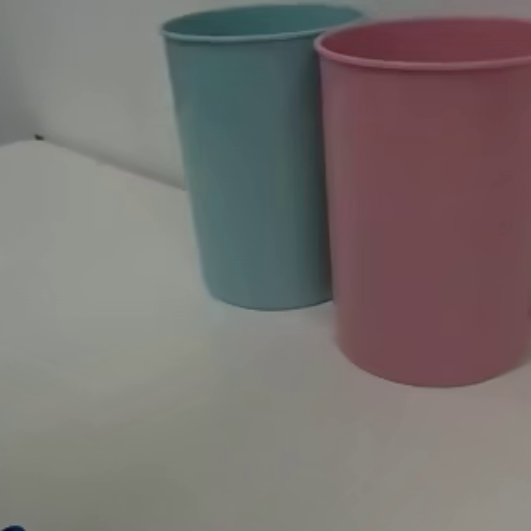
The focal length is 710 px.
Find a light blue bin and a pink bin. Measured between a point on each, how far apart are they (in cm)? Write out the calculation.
Light blue bin: at (247, 105), depth ≈ 51.0 cm
Pink bin: at (441, 168), depth ≈ 41.6 cm
Gap across the image ≈ 13.8 cm
Depth gap = 51.0 - 41.6 = 9.4 cm
Total distance = √(gap across the image² + depth gap²) = √(13.8² + 9.4²) = 16.7 cm
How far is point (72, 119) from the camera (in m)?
0.998
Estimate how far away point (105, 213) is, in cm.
81.2
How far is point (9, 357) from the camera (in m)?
0.566
